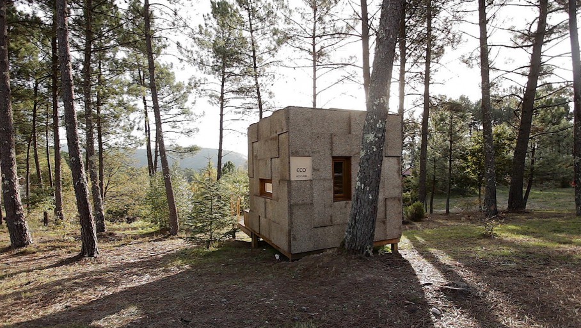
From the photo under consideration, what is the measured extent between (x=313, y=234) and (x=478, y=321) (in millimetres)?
2763

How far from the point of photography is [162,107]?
15.2 metres

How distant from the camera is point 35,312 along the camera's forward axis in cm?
348

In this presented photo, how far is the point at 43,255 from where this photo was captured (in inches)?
254

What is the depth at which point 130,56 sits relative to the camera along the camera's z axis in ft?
34.0

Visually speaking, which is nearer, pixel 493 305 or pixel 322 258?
pixel 493 305

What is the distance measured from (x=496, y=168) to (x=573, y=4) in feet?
32.6

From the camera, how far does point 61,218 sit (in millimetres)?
10903

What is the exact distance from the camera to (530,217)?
347 inches

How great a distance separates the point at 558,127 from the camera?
15.2 metres

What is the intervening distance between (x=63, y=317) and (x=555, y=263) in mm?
6550

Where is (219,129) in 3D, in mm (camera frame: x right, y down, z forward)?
(-3675, -1774, 14314)

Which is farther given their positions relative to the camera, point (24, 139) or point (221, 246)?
point (24, 139)

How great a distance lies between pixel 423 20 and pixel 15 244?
13.6 m

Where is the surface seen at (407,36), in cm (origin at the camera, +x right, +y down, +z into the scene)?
(391, -425, 923)

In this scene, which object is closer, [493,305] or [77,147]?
[493,305]

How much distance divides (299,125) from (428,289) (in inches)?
121

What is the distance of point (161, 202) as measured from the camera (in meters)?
9.71

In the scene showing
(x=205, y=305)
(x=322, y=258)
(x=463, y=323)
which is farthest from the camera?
(x=322, y=258)

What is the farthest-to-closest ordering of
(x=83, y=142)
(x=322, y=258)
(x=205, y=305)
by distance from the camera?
(x=83, y=142) → (x=322, y=258) → (x=205, y=305)

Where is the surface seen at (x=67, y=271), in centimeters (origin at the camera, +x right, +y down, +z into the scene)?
(-430, 208, 529)

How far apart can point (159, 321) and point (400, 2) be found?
17.9ft

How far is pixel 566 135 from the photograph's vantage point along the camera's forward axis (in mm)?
17596
